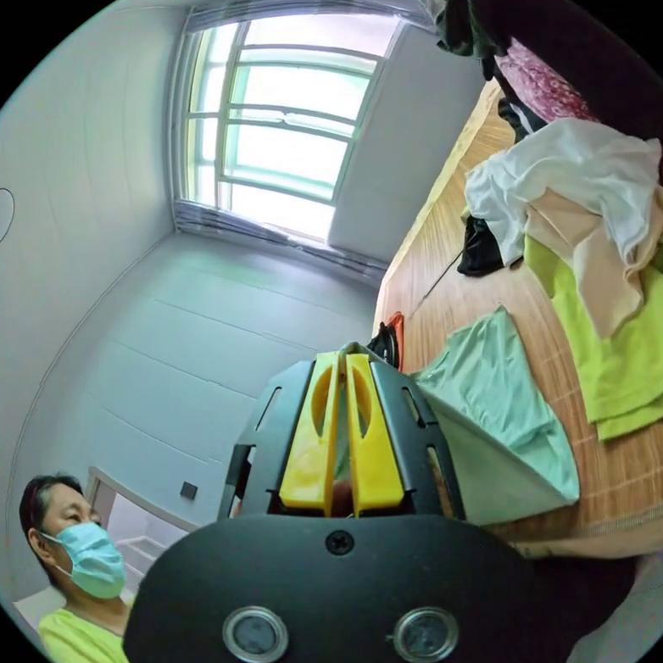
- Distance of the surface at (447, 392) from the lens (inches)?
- About 19.8 in
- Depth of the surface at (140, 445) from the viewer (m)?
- About 1.331 m
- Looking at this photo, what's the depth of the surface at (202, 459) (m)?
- About 1.401 m
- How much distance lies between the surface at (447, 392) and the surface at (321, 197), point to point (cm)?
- About 233.8 cm
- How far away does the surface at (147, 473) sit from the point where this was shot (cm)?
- About 123.1 cm
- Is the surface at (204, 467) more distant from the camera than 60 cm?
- Yes
